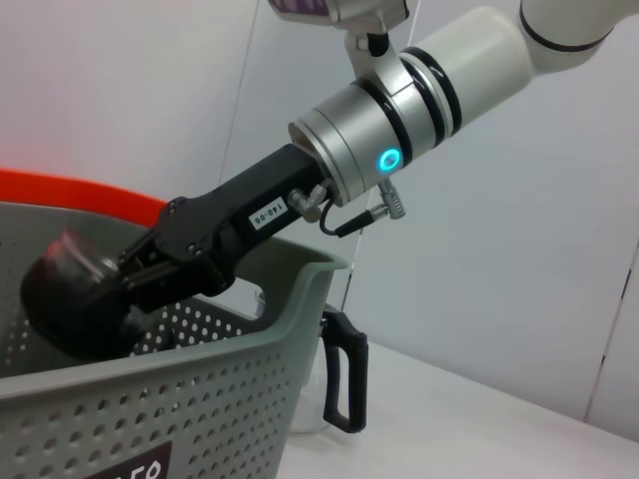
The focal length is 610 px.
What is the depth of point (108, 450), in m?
0.24
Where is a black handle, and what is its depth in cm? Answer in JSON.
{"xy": [340, 334], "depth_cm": 55.5}
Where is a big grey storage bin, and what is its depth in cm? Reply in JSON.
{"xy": [207, 404], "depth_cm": 28.5}
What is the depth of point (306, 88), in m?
0.75
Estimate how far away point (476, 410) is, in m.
0.77
